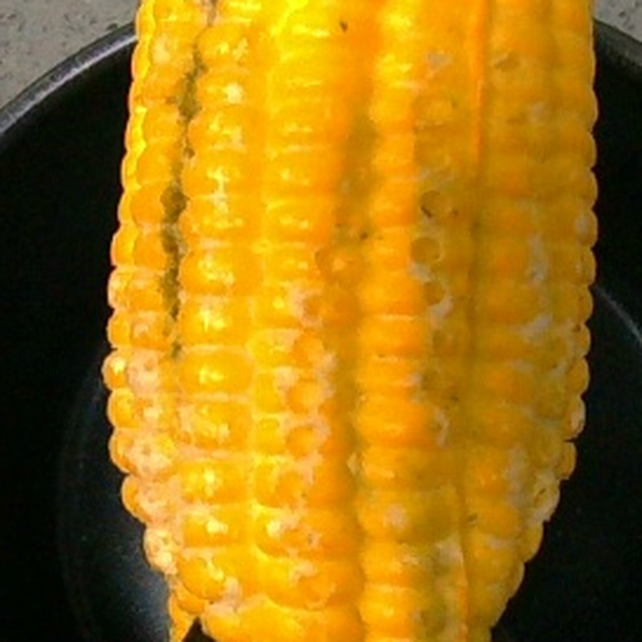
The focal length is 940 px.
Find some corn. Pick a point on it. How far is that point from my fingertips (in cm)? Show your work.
Where the fingertips would meet: pixel (307, 595), depth ≈ 10.0 cm
Corn: pixel (351, 278), depth ≈ 7.9 cm
Forward = object depth − fingertip depth = 7.9 − 10.0 = -2.1 cm
Right of the fingertips ≈ 0.2 cm
Down from the fingertips ≈ -3.1 cm
Straight-line distance = √(forward² + right² + down²) = √((-2.1)² + 0.2² + (-3.1)²) = 3.7 cm
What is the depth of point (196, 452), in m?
0.08
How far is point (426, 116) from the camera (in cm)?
7.9
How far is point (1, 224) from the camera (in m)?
0.18
